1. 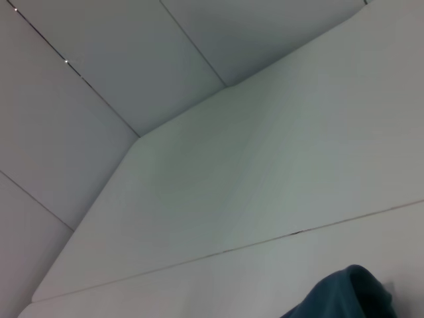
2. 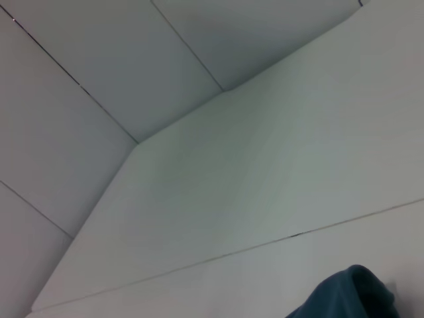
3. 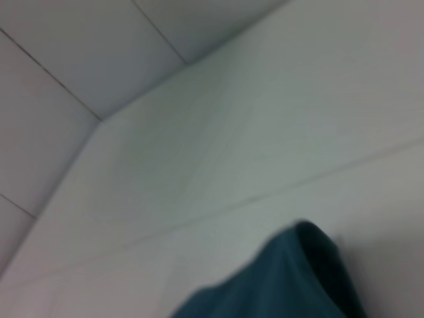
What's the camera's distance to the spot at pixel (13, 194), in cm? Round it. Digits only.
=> 103
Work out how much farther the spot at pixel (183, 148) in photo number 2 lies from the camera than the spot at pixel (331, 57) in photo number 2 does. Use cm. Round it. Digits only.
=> 20
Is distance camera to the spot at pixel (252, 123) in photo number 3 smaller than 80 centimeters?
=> yes
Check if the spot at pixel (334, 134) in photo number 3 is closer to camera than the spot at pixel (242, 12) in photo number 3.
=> yes
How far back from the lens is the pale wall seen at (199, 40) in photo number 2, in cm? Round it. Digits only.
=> 98
